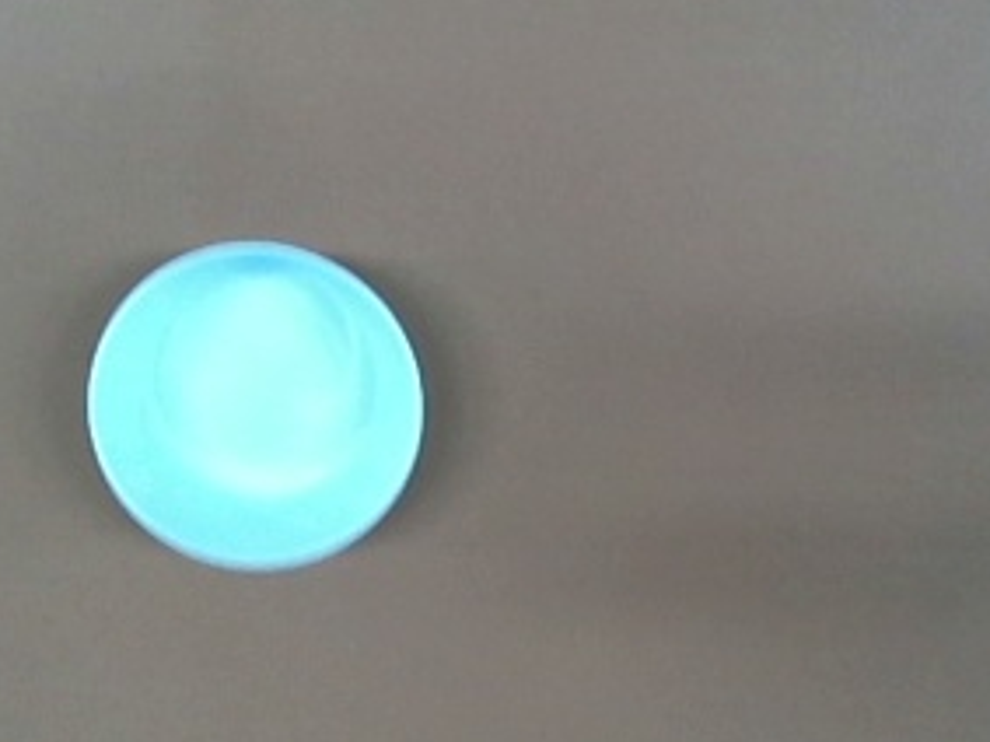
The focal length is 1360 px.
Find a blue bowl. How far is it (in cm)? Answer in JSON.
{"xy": [257, 407], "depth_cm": 52.7}
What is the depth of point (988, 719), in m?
0.576
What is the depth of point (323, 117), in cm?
50.8
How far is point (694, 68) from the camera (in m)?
0.512
